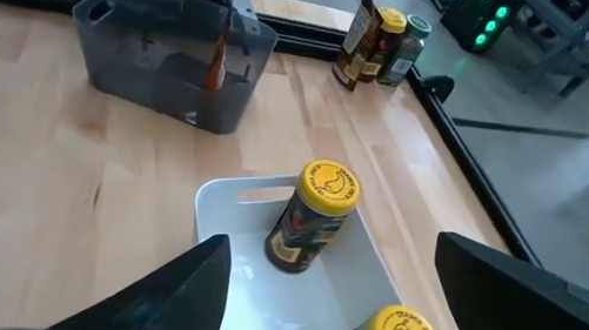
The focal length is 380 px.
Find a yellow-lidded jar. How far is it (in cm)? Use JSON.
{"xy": [321, 206], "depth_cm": 28.6}
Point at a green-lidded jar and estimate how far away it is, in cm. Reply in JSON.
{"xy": [394, 71], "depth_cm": 62.6}
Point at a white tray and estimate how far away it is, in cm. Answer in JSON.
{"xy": [292, 311], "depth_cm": 33.8}
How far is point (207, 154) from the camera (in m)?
0.425
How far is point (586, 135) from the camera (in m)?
2.946
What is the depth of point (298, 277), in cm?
36.1
